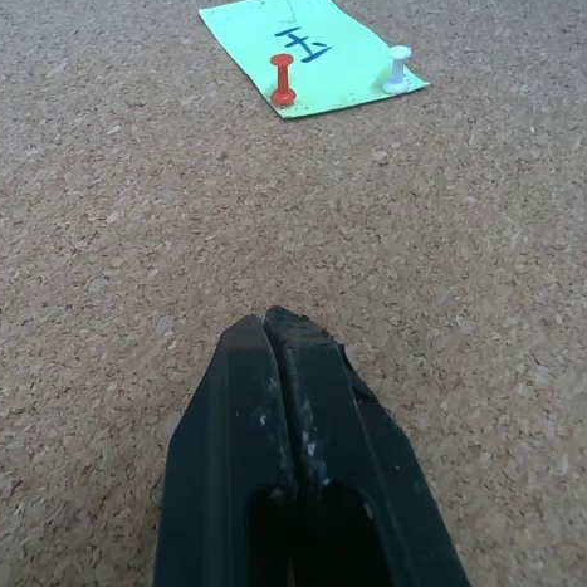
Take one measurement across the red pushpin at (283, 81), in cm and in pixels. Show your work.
True span ~ 1.5 cm
Opposite edges: (283, 54), (283, 106)
Apparent span = 106 - 54 = 52 px
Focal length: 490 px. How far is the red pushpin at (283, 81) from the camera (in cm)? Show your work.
Distance = focal length * true span / apparent span = 490 * 1.5 / 52 = 14.1 cm
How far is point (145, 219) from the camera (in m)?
0.124
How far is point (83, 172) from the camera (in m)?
0.135
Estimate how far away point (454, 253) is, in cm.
11.7
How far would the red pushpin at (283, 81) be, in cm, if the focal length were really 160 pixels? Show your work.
Distance = focal length * true span / apparent span = 160 * 1.5 / 52 = 4.6 cm
